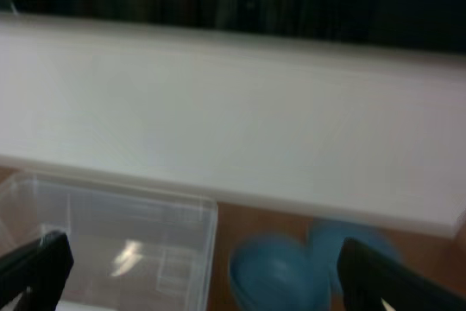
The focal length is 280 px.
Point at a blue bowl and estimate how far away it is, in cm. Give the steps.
Pixel: (274, 282)
Opposite edges: (229, 272), (312, 272)
Apparent size = 312 - 229 = 83 px
Real size ~ 15.1 cm
Distance from the camera = focal length * real size / apparent size = 280 * 15.1 / 83 = 50.9 cm
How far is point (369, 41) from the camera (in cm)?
53.4
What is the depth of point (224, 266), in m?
0.539
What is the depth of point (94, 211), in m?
0.541
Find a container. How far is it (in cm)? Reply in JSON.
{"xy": [140, 230], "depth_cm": 54.6}
